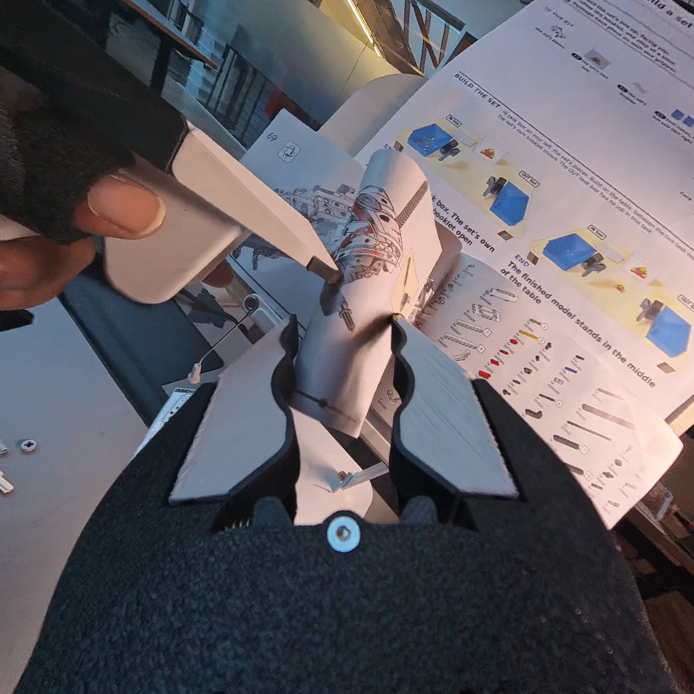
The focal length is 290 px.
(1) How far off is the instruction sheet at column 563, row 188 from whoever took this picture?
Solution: Roughly 208 millimetres.
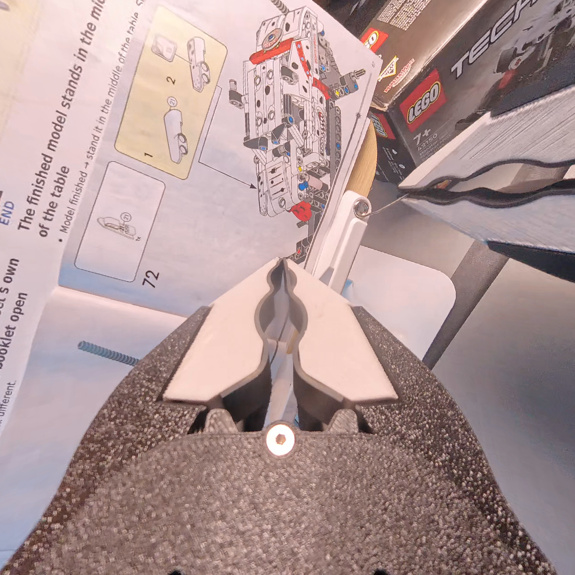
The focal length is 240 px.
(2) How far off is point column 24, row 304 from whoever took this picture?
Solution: Roughly 112 millimetres.
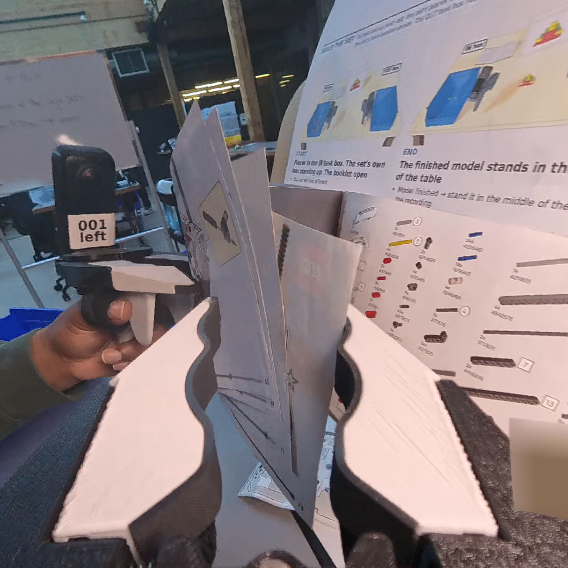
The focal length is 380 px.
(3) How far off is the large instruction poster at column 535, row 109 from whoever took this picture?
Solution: Roughly 174 millimetres.
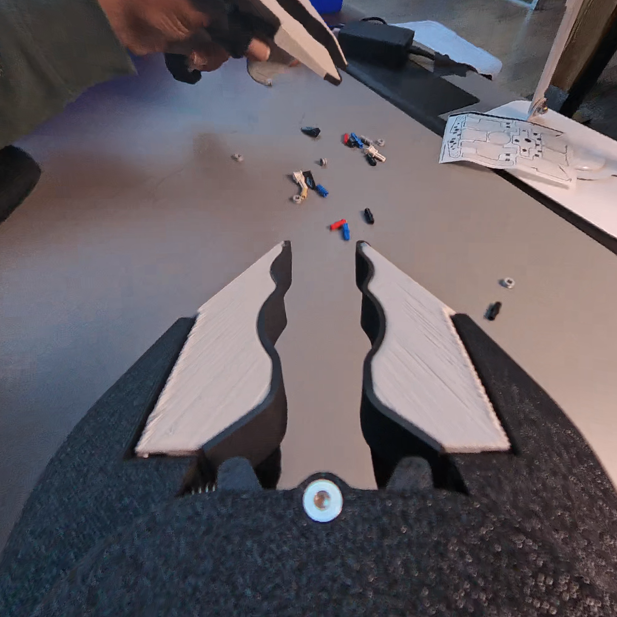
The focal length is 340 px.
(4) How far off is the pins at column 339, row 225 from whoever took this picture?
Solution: Roughly 281 millimetres.
